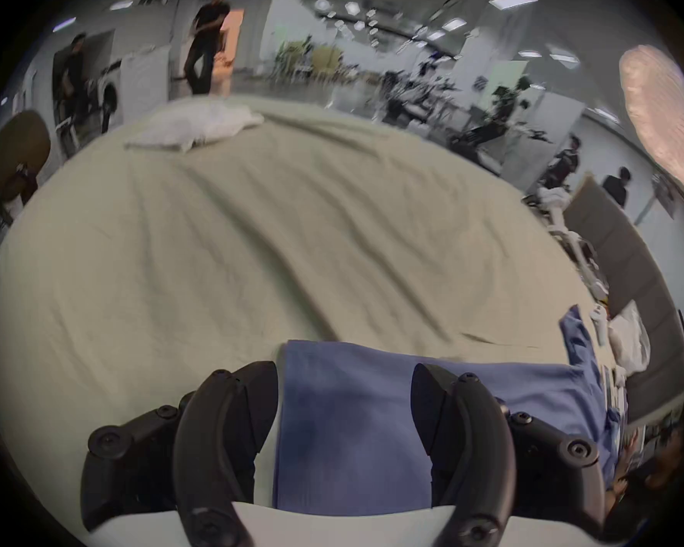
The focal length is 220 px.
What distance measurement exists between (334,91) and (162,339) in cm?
540.4

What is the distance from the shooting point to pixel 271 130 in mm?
377

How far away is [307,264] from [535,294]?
0.39 meters

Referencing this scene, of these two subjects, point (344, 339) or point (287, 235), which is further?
point (287, 235)

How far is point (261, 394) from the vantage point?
0.09 metres

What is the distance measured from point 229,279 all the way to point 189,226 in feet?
0.28

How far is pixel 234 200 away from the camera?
223 millimetres

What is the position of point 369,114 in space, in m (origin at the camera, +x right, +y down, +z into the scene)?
(0.432, -2.558, 2.873)

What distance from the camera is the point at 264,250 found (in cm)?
19.3

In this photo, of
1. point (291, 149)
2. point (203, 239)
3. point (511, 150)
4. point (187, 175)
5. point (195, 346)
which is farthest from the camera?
point (511, 150)

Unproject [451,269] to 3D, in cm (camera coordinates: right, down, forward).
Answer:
(13.5, -0.5, 24.8)

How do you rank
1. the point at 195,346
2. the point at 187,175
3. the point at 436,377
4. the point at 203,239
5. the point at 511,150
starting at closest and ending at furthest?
the point at 436,377
the point at 195,346
the point at 203,239
the point at 187,175
the point at 511,150

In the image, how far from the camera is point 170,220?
184 mm

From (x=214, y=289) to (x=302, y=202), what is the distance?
0.14 metres

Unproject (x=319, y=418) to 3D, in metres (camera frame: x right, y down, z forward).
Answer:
(-0.015, 0.094, 0.121)

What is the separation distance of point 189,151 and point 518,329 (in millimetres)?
567

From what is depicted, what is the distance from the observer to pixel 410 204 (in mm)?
313

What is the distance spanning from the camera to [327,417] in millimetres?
122

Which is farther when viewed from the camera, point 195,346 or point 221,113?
point 221,113

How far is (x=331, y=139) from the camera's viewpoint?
40.8cm

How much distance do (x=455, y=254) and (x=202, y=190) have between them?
1.112ft

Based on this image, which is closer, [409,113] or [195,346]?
[195,346]

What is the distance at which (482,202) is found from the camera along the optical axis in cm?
43.9
